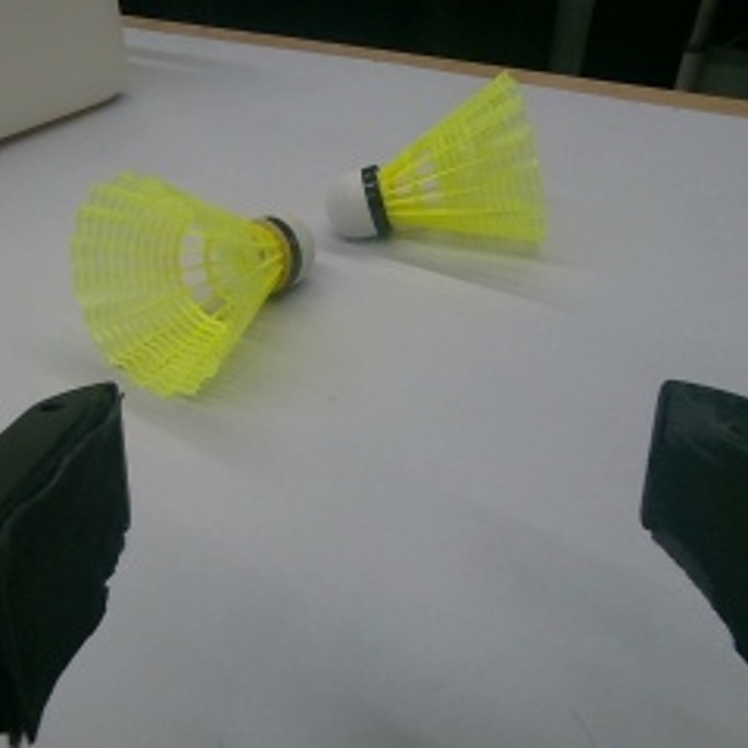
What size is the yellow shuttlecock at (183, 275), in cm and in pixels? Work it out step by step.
Real size: about 5.9 cm
Edge pixels: (150, 387), (206, 202)
Size in the image = sqrt((206 - 150)^2 + (387 - 202)^2) = 193 px
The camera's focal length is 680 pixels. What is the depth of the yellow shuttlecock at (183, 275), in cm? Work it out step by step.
Depth = focal length * real size / size in the image = 680 * 5.9 / 193 = 20.8 cm
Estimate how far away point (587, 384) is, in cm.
20.4
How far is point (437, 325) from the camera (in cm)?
23.0
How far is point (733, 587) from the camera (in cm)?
8.1
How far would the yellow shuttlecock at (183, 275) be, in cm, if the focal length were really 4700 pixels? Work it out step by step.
Depth = focal length * real size / size in the image = 4700 * 5.9 / 193 = 143.7 cm
